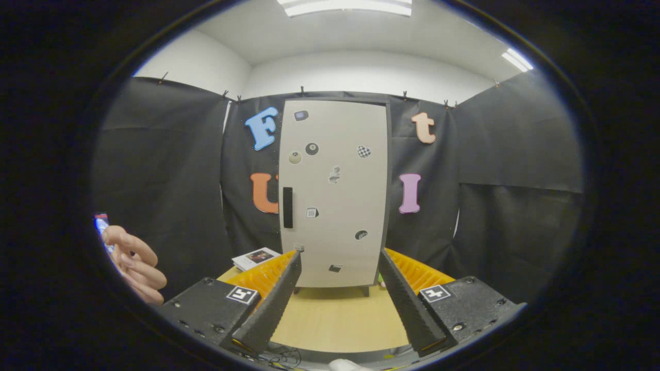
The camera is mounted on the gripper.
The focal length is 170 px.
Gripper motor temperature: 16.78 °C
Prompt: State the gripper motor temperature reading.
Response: 16.78 °C

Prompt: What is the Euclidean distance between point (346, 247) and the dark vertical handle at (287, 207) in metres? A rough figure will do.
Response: Approximately 0.27 m

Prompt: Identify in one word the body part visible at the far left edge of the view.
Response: Hand

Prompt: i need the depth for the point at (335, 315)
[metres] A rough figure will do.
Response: Approximately 0.51 m

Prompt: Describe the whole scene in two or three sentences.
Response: A pale, upright cabinet with a dark handle and several stickers stands in front of black curtains, with large colourful letters hung on either side of it. Two gripper jaws with orange inner parts reach in from the bottom, and a person's fingers holding a small object appear at the left. Ceiling lights shine above the white walls.

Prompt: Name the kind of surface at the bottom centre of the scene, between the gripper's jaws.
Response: A light wood-coloured surface

